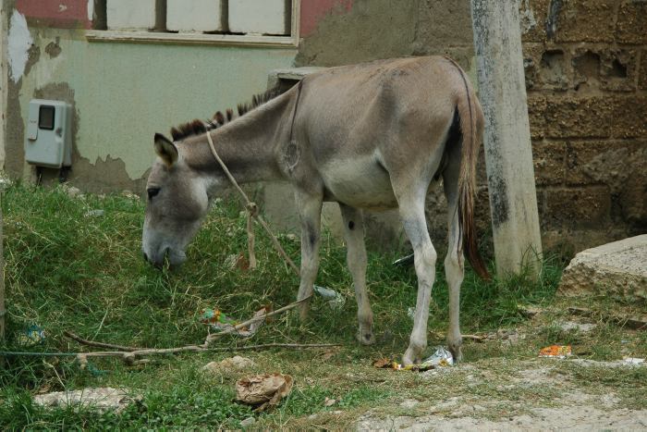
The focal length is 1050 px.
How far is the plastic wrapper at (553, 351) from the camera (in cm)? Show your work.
Edge pixels: (539, 350), (571, 352)
Real size ~ 18.6 cm
Size in pixels = sqrt((571 - 539)**2 + (352 - 350)**2) = 32 px
Distance = focal length * real size / size in pixels = 1050 * 18.6 / 32 = 610.3 cm
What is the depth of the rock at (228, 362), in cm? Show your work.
Edge pixels: (201, 368), (255, 364)
Real size ~ 28.7 cm
Size in pixels = sqrt((255 - 201)**2 + (368 - 364)**2) = 54 px
Distance = focal length * real size / size in pixels = 1050 * 28.7 / 54 = 558.1 cm
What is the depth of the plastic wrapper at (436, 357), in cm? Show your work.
Edge pixels: (421, 363), (454, 361)
Real size ~ 18.1 cm
Size in pixels = sqrt((454 - 421)**2 + (363 - 361)**2) = 33 px
Distance = focal length * real size / size in pixels = 1050 * 18.1 / 33 = 575.9 cm
